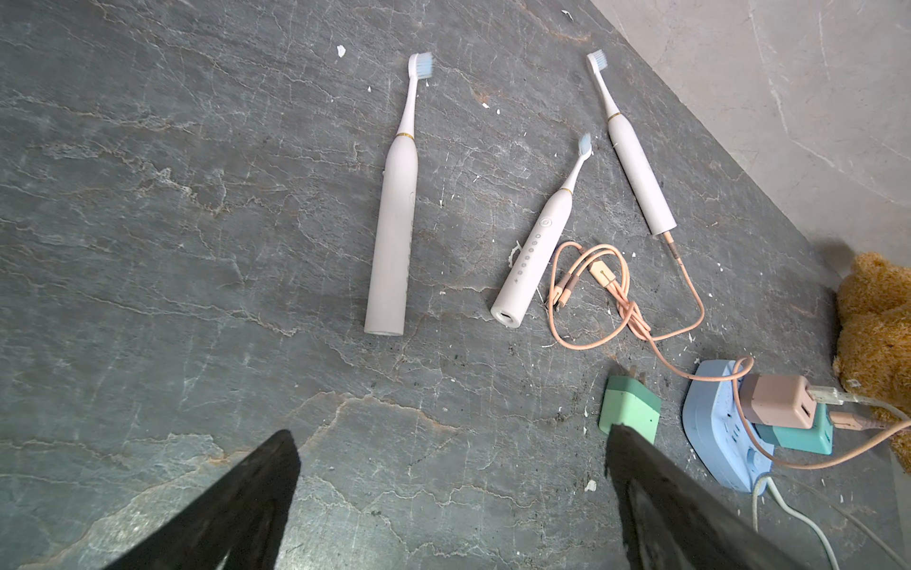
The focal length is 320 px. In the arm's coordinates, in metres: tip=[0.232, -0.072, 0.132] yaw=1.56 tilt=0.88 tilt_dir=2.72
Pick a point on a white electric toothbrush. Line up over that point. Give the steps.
White electric toothbrush: pixel (624, 139)
Where the gripper would land: (369, 415)
Gap right in the picture ≈ 0.258 m
Gap up in the picture ≈ 0.264 m
Picture right, in the arm's axes = (cos(yaw), sin(yaw)) = (cos(1.56), sin(1.56)) = (0.011, 1.000)
Picture up, in the arm's axes = (-sin(yaw), cos(yaw)) = (-1.000, 0.011)
Move = gap right × picture right + gap up × picture up = 0.258 × (0.011, 1.000) + 0.264 × (-1.000, 0.011) = (-0.261, 0.261) m
Goal = tip + move = (0.232, -0.072) + (-0.261, 0.261) = (-0.029, 0.189) m
Distance to move = √((-0.261)² + 0.261²) = 0.369 m
Lined up already (within 0.02 m)? 0.369 ≥ 0.02, so no
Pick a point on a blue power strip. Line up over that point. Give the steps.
Blue power strip: pixel (729, 454)
Where the gripper would land: (369, 415)
Gap right in the picture ≈ 0.325 m
Gap up in the picture ≈ -0.041 m
Picture right, in the arm's axes = (cos(yaw), sin(yaw)) = (cos(1.56), sin(1.56)) = (0.011, 1.000)
Picture up, in the arm's axes = (-sin(yaw), cos(yaw)) = (-1.000, 0.011)
Move = gap right × picture right + gap up × picture up = 0.325 × (0.011, 1.000) + (-0.041) × (-1.000, 0.011) = (0.045, 0.325) m
Goal = tip + move = (0.232, -0.072) + (0.045, 0.325) = (0.277, 0.253) m
Distance to move = √(0.045² + 0.325²) = 0.328 m
Lined up already (within 0.02 m)? 0.328 ≥ 0.02, so no
